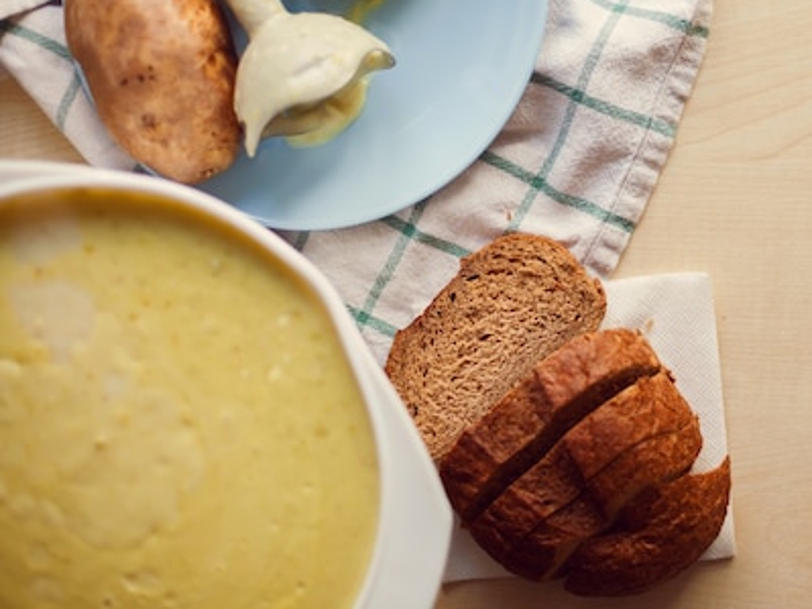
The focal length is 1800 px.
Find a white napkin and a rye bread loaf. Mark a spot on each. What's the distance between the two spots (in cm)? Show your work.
White napkin: pixel (680, 355), depth ≈ 90.2 cm
Rye bread loaf: pixel (591, 477), depth ≈ 84.1 cm
Offset in the image plane ≈ 6.7 cm
Depth offset = 90.2 - 84.1 = 6.1 cm
Distance = √(offset in the image plane² + depth offset²) = √(6.7² + 6.1²) = 9.1 cm
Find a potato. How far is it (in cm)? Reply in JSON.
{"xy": [151, 45], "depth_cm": 83.4}
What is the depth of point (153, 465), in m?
0.704
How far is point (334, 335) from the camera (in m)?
0.698
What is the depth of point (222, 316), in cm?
70.7
